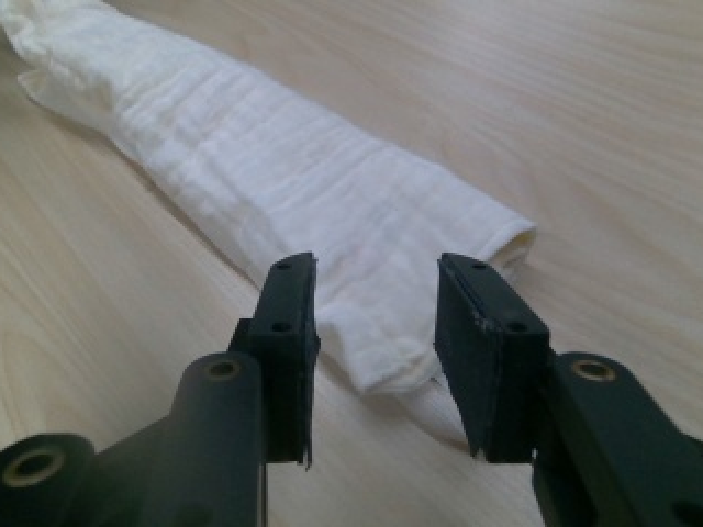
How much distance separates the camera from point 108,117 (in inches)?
8.61

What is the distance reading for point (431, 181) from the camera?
0.546 ft

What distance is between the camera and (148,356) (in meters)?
0.165

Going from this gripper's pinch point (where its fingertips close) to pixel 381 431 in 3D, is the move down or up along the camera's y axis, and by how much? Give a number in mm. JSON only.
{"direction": "down", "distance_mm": 43}

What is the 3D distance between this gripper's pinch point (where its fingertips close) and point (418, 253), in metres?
0.042

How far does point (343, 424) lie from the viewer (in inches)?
5.63

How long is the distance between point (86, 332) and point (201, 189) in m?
0.069

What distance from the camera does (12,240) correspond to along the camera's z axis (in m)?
0.207

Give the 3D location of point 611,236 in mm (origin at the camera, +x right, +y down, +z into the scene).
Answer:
(88, -9, 164)

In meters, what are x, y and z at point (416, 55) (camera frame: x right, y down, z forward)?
(0.031, -0.100, 0.232)

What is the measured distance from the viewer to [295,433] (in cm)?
7.6

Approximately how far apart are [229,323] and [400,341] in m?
0.067

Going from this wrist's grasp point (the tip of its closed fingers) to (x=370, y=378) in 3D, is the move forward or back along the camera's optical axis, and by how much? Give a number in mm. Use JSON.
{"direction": "forward", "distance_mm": 26}

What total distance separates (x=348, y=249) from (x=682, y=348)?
10.3 centimetres

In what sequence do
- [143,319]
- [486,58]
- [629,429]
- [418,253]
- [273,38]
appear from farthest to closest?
[273,38] > [486,58] > [143,319] > [418,253] > [629,429]

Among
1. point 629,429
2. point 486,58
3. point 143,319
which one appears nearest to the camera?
point 629,429

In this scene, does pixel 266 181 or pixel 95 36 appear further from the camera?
pixel 95 36

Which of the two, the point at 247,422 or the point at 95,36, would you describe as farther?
the point at 95,36

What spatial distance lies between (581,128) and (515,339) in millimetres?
151

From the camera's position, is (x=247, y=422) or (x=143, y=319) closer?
(x=247, y=422)

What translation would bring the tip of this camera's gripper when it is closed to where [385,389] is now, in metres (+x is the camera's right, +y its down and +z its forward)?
(0.005, 0.030, 0.027)

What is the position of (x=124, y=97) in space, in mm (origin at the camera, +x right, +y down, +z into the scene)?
(-101, -74, 207)

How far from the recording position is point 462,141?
0.196 metres

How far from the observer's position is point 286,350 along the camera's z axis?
0.241 ft

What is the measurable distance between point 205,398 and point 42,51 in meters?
0.256

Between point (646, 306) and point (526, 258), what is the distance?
3.8 centimetres

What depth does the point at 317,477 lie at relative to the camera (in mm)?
136
